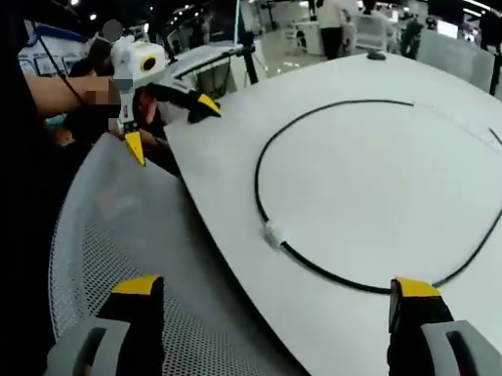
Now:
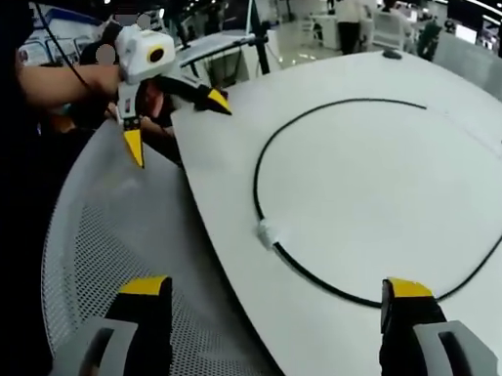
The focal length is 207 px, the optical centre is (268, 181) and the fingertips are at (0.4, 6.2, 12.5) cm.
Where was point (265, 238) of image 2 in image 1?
[272, 239]
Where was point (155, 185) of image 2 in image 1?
[155, 197]
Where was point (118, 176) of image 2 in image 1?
[119, 187]
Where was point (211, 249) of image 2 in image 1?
[217, 254]
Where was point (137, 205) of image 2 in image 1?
[138, 219]
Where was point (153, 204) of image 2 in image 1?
[155, 214]
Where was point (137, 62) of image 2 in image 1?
[131, 72]
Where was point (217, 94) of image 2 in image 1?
[208, 99]
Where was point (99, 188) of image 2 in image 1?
[100, 199]
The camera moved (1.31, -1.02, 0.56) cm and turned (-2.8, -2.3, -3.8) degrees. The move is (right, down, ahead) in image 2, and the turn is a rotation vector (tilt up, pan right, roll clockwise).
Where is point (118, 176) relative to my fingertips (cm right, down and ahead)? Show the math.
Same point in image 1: (119, 187)
Lens distortion: too large to triangulate
Depth by eye ≈ 23.5 cm
Right of the camera ≈ -21.1 cm
Down from the camera ≈ -0.7 cm
From the fingertips = (right, down, depth) - fingertips = (-21.1, -0.7, 23.5) - (0.4, 6.2, 12.5) = (-21.5, -6.9, 11.0) cm
If I closed now, would that point be between the fingertips? no
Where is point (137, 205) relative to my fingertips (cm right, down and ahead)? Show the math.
Same point in image 1: (138, 219)
Lens distortion: too large to triangulate
Depth by eye ≈ 23.7 cm
Right of the camera ≈ -17.7 cm
Down from the camera ≈ 3.3 cm
From the fingertips = (right, down, depth) - fingertips = (-17.7, 3.3, 23.7) - (0.4, 6.2, 12.5) = (-18.1, -2.9, 11.2) cm
If I closed now, would that point be between the fingertips? no
